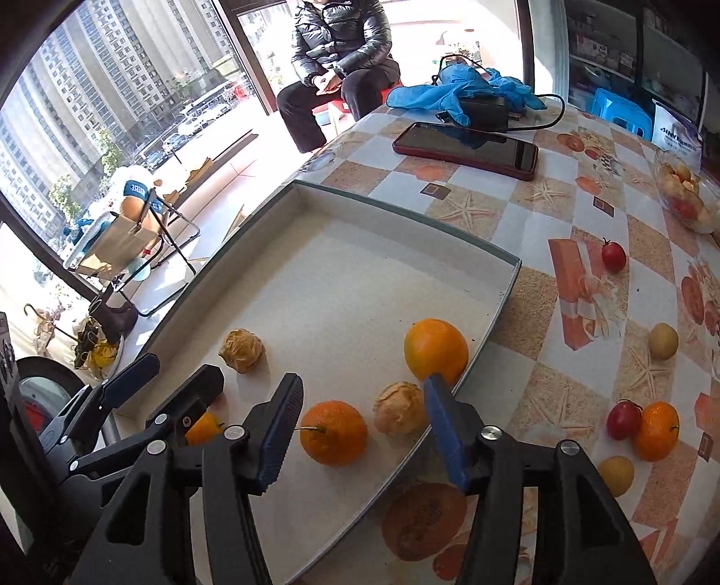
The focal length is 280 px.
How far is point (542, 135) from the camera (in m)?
0.25
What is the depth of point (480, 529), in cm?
4.2
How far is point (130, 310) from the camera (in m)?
1.15
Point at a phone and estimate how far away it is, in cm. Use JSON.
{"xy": [486, 151], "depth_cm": 24.1}
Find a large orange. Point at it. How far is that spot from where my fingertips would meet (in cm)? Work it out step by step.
Where the fingertips would meet: at (365, 384), depth ≈ 12.9 cm
Large orange: at (436, 348), depth ≈ 13.4 cm
Ahead = object depth − fingertip depth = 13.4 − 12.9 = 0.5 cm
Right of the fingertips ≈ 3.5 cm
Down from the fingertips ≈ -1.6 cm
Straight-line distance = √(ahead² + right² + down²) = √(0.5² + 3.5² + (-1.6)²) = 3.9 cm
